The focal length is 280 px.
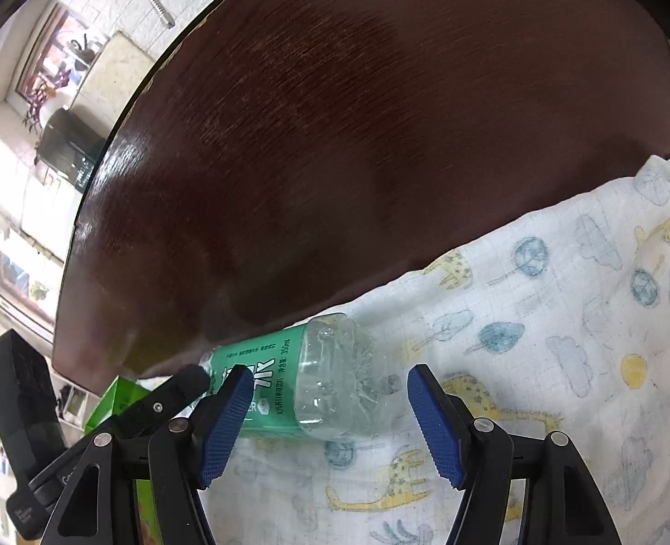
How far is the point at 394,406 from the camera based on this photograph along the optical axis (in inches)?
5.06

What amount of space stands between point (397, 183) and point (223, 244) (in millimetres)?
91

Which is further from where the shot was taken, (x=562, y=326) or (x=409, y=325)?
(x=409, y=325)

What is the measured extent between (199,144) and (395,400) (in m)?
0.150

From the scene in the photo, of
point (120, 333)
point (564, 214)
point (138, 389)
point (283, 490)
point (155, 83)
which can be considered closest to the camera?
point (155, 83)

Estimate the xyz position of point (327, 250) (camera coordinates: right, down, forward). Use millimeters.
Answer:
(-4, -11, 142)

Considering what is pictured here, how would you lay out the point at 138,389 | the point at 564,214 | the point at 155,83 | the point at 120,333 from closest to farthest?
the point at 155,83 < the point at 564,214 < the point at 120,333 < the point at 138,389

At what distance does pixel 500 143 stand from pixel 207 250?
0.151 metres

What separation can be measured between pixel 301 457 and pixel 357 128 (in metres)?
0.176

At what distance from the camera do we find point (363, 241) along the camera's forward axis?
0.138 metres

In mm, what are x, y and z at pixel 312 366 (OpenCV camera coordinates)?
(-10, 39, 113)

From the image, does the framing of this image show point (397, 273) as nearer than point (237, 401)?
No

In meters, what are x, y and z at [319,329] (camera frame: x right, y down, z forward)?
(-0.007, 0.025, 0.123)

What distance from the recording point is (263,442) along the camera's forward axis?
0.166 metres

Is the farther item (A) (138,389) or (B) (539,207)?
(A) (138,389)

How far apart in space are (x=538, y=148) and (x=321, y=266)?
0.126 metres

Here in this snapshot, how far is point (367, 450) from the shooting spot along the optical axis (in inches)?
4.84

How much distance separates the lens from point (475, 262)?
0.415 ft

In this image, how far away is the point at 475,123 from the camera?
9.2cm

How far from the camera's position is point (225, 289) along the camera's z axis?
16.1 centimetres

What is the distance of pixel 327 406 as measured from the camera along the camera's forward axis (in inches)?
4.09

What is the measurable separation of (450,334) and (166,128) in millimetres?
162

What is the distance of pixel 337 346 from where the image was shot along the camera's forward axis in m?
0.119
